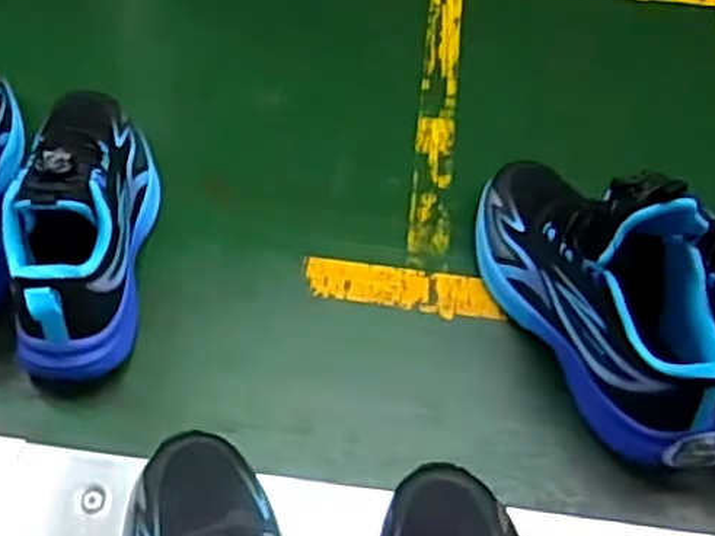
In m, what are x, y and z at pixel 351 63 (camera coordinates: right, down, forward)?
(-0.006, -0.195, 0.821)

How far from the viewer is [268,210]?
2.443 ft

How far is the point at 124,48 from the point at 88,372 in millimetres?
650

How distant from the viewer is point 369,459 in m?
0.581

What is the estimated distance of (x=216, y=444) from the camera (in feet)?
1.637

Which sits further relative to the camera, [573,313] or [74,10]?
[74,10]

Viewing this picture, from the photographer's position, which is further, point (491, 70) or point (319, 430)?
point (491, 70)

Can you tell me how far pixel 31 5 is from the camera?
1.081 m

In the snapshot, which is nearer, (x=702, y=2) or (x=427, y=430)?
(x=427, y=430)

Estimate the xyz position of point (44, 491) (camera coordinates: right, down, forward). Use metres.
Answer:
(-0.194, 0.139, 0.535)

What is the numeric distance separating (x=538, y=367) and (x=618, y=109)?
0.298 m

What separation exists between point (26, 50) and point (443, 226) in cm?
67.8

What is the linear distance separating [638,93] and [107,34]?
670 mm

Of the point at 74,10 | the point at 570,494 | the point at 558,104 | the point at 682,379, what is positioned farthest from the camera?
the point at 74,10

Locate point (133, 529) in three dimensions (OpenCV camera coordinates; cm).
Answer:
(-12.5, 14.6, 48.4)

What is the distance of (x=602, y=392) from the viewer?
0.576 meters

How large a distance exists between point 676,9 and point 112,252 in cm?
62.1

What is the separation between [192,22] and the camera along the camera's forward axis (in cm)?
111.0

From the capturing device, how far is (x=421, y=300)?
663mm

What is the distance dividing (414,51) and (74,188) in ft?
1.254

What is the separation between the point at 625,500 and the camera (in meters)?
0.580

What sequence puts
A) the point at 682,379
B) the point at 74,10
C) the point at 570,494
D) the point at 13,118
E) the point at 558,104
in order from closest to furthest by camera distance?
1. the point at 682,379
2. the point at 570,494
3. the point at 13,118
4. the point at 558,104
5. the point at 74,10

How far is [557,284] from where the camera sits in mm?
601
